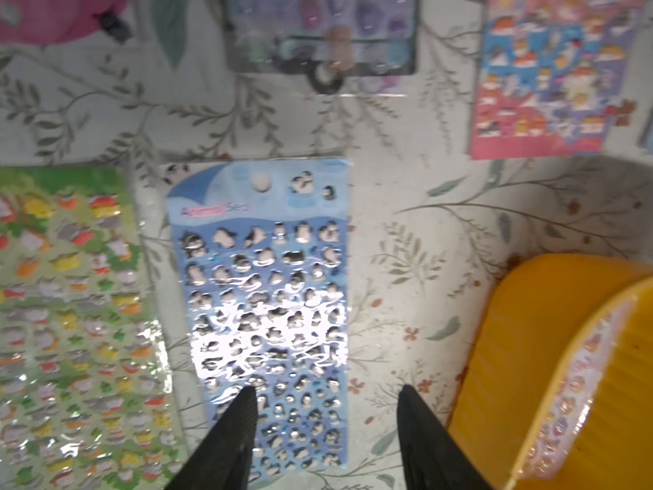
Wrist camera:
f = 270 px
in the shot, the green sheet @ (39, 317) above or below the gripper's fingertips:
above
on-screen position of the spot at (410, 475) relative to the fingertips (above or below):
below
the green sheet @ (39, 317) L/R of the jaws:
left
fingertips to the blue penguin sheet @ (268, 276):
8.3 centimeters
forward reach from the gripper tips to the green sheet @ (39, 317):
5.1 centimeters
